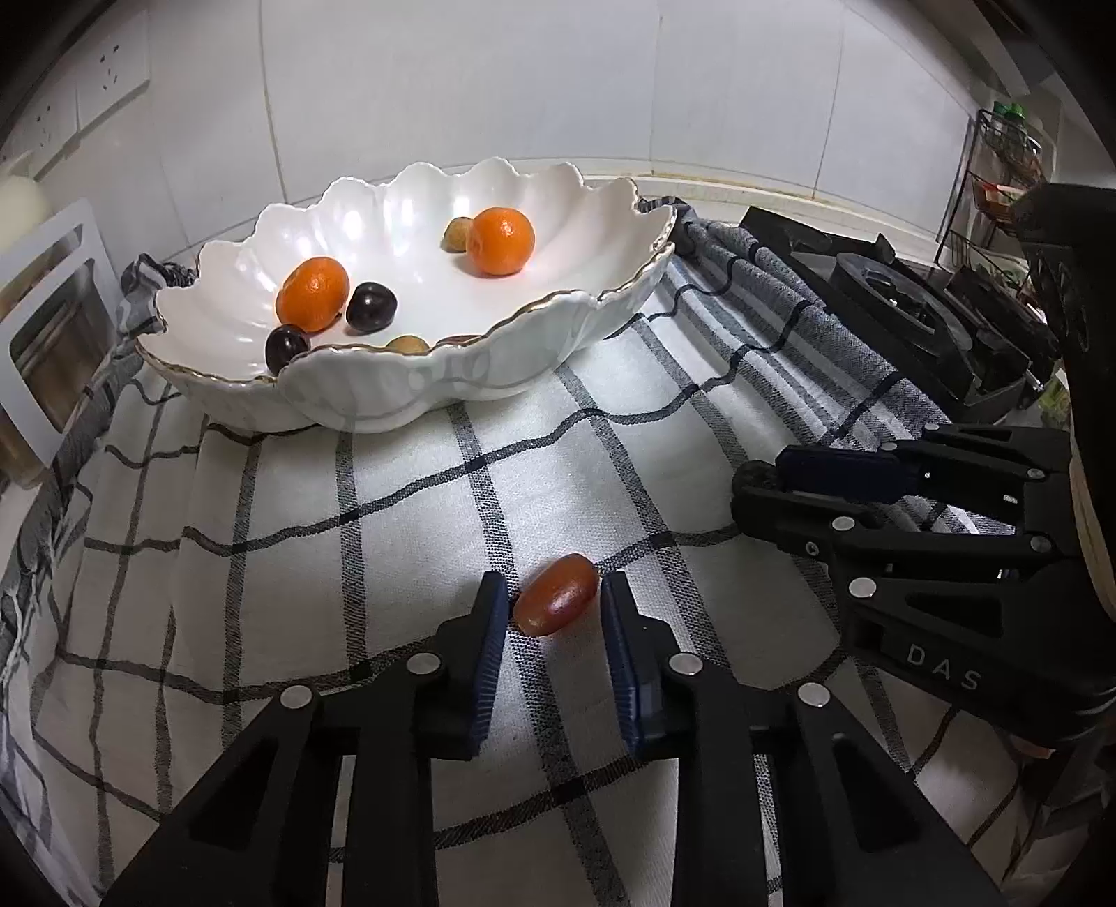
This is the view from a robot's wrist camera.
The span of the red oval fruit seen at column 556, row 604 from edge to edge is 0.018 m.
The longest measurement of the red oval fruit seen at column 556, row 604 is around 0.030 m.
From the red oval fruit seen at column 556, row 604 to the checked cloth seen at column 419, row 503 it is 0.066 m.
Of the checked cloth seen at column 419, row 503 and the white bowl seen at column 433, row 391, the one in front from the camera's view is the white bowl.
